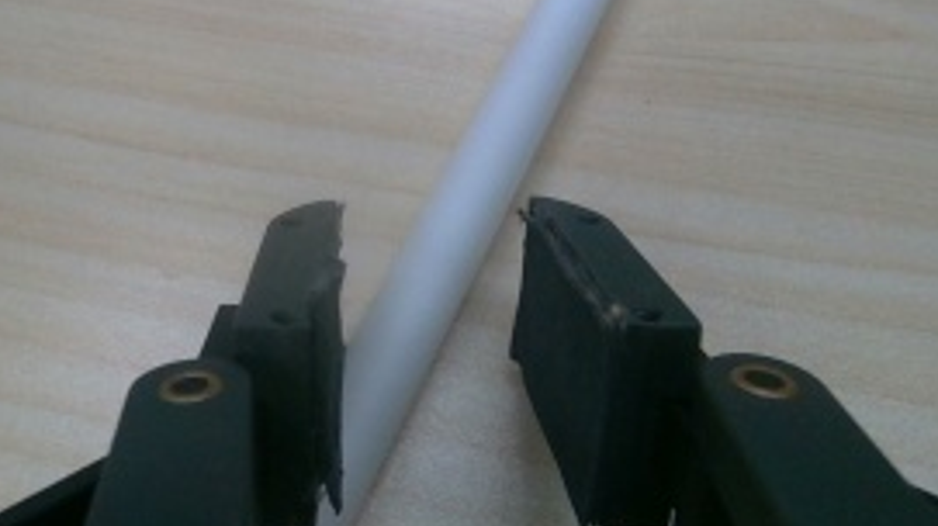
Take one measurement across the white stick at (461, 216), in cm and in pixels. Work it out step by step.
Actual size: about 1.2 cm
Edge pixels: (430, 201), (496, 233)
Size in pixels = sqrt((496 - 430)^2 + (233 - 201)^2) = 73 px
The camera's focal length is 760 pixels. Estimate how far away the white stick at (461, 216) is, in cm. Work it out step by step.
Depth = focal length * actual size / size in pixels = 760 * 1.2 / 73 = 12.5 cm
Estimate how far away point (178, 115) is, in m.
0.142
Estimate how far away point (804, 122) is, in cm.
13.4
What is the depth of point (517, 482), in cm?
10.7
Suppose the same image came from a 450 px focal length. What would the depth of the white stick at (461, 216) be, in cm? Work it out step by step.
Depth = focal length * actual size / size in pixels = 450 * 1.2 / 73 = 7.4 cm
